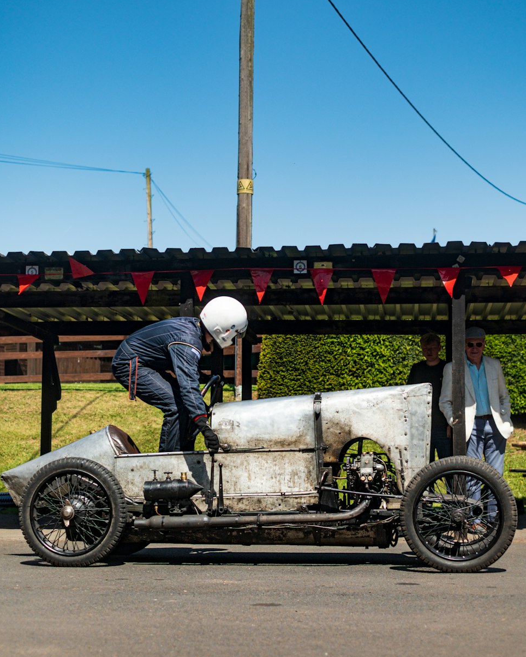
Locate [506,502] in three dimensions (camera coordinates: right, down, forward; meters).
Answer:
(1.71, 1.23, 6.12)

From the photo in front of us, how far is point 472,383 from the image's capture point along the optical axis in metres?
9.00

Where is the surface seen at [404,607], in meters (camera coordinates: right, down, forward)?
(0.81, 1.59, 4.97)

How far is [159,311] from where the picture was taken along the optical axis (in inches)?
458

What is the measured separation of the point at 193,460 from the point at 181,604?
66.5 inches

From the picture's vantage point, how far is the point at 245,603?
5.13 metres

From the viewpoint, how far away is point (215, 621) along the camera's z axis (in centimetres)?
462

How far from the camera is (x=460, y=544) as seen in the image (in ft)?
21.0

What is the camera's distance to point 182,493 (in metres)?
6.48

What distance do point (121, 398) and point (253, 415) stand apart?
46.6ft

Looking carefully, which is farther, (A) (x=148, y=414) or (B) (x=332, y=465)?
(A) (x=148, y=414)

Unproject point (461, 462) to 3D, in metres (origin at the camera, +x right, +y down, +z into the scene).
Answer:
(1.45, 0.97, 6.31)

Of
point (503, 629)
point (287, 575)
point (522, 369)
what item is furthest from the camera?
point (522, 369)

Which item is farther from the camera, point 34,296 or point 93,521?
point 34,296

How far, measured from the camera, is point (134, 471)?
6.80 meters

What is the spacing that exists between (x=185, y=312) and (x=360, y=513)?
3.50 m

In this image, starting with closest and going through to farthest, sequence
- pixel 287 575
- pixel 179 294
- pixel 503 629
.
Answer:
1. pixel 503 629
2. pixel 287 575
3. pixel 179 294

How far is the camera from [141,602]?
5.12 metres

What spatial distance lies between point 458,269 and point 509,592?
3952 millimetres

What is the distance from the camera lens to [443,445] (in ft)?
32.4

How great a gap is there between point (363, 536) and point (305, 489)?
0.54 meters

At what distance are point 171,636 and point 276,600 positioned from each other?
42.1 inches

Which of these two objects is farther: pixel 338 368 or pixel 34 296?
pixel 338 368
